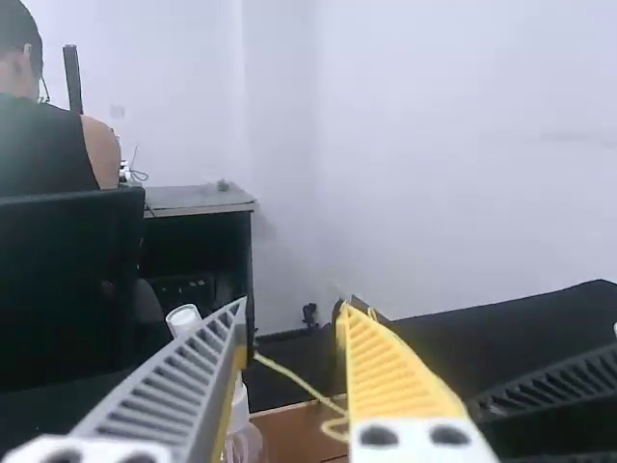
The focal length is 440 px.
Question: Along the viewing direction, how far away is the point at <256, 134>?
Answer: 6.7ft.

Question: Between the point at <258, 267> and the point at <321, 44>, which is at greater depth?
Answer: The point at <258, 267>.

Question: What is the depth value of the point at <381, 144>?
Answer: 4.1ft.

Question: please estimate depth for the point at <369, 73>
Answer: 4.1ft.

